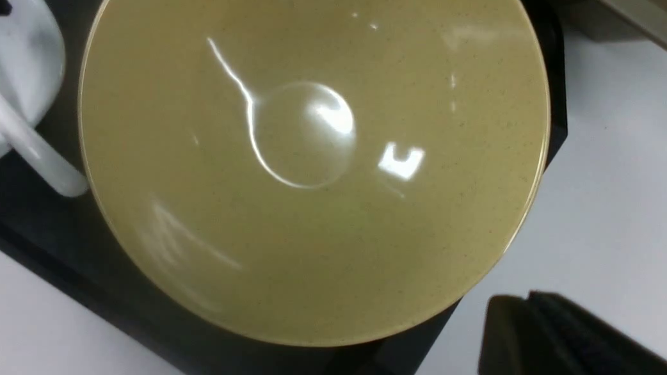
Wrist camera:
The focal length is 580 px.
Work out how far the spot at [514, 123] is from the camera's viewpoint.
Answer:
approximately 29.4 cm
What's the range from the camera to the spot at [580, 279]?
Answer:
approximately 36.9 cm
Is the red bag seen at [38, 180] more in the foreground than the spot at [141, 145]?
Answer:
no red bag visible
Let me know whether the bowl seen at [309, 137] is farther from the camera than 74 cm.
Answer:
no
